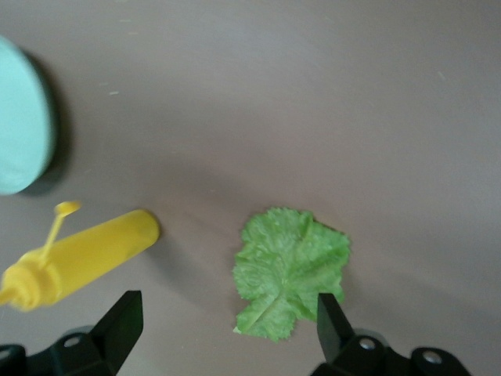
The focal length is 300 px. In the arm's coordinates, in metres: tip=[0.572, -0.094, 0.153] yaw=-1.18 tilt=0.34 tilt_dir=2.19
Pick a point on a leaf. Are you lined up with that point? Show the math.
Leaf: pixel (291, 258)
Spot straight below the gripper: (289, 221)
Gap right in the picture ≈ 0.004 m
Gap up in the picture ≈ -0.038 m
Picture right, in the arm's axes = (cos(yaw), sin(yaw)) = (cos(-1.18), sin(-1.18)) = (0.381, -0.925)
Picture up, in the arm's axes = (-sin(yaw), cos(yaw)) = (0.925, 0.381)
Move = gap right * picture right + gap up * picture up = 0.004 * (0.381, -0.925) + (-0.038) * (0.925, 0.381) = (-0.034, -0.018) m
Target = tip + move = (0.572, -0.094) + (-0.034, -0.018) = (0.538, -0.112) m
Distance to move = sqrt((-0.034)^2 + (-0.018)^2) = 0.038 m
Lined up (within 0.02 m)? 0.038 >= 0.02, so no
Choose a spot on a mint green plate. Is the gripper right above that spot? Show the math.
Mint green plate: pixel (27, 117)
Spot straight below the gripper: (289, 221)
Gap right in the picture ≈ -0.344 m
Gap up in the picture ≈ 0.112 m
Picture right, in the arm's axes = (cos(yaw), sin(yaw)) = (cos(-1.18), sin(-1.18)) = (0.381, -0.925)
Picture up, in the arm's axes = (-sin(yaw), cos(yaw)) = (0.925, 0.381)
Move = gap right * picture right + gap up * picture up = -0.344 * (0.381, -0.925) + 0.112 * (0.925, 0.381) = (-0.027, 0.361) m
Target = tip + move = (0.572, -0.094) + (-0.027, 0.361) = (0.545, 0.267) m
Distance to move = sqrt((-0.027)^2 + 0.361^2) = 0.362 m
Lined up (within 0.02 m)? 0.362 >= 0.02, so no
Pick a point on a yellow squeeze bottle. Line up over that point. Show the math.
Yellow squeeze bottle: pixel (51, 272)
Spot straight below the gripper: (289, 221)
Gap right in the picture ≈ -0.151 m
Gap up in the picture ≈ -0.011 m
Picture right, in the arm's axes = (cos(yaw), sin(yaw)) = (cos(-1.18), sin(-1.18)) = (0.381, -0.925)
Picture up, in the arm's axes = (-sin(yaw), cos(yaw)) = (0.925, 0.381)
Move = gap right * picture right + gap up * picture up = -0.151 * (0.381, -0.925) + (-0.011) * (0.925, 0.381) = (-0.068, 0.135) m
Target = tip + move = (0.572, -0.094) + (-0.068, 0.135) = (0.504, 0.041) m
Distance to move = sqrt((-0.068)^2 + 0.135^2) = 0.151 m
Lined up before moving (within 0.02 m)? 0.151 >= 0.02, so no
